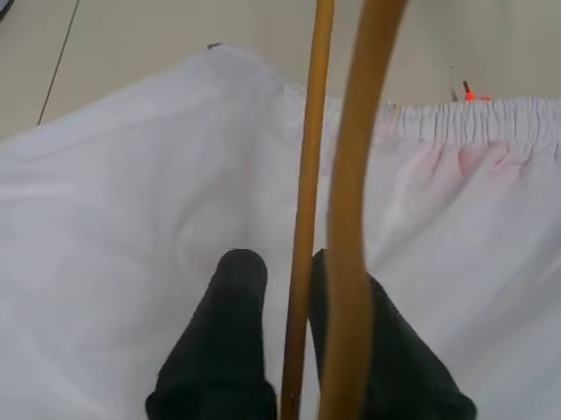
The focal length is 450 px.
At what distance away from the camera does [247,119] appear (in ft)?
0.834

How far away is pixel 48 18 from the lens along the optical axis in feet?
1.136

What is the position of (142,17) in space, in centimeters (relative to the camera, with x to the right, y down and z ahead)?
(-10.4, -14.5, 33.8)

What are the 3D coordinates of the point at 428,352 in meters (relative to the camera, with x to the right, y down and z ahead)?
(0.024, 0.023, 0.072)

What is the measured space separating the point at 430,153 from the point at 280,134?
81 millimetres

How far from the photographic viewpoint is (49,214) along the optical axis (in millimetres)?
233

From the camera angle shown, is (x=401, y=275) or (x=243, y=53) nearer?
(x=401, y=275)

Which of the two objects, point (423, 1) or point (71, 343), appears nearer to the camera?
point (71, 343)

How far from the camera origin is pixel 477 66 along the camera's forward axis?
290 millimetres

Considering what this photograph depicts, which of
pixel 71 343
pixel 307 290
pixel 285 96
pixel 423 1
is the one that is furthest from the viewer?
pixel 423 1

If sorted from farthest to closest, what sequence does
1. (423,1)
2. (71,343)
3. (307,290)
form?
(423,1) > (71,343) > (307,290)

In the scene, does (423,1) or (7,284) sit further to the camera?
(423,1)

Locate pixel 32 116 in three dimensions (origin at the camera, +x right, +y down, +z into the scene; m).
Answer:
(-0.167, -0.064, 0.294)

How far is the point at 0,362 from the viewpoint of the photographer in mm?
194

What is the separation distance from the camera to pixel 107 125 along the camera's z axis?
10.23 inches

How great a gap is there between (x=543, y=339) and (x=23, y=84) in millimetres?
350

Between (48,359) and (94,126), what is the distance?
13.5 centimetres

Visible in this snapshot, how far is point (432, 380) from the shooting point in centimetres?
6.5

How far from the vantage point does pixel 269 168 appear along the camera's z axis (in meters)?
0.241

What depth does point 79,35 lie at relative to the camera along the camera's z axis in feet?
1.091

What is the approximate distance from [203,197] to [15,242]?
10.2cm

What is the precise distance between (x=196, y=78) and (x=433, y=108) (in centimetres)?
13.8
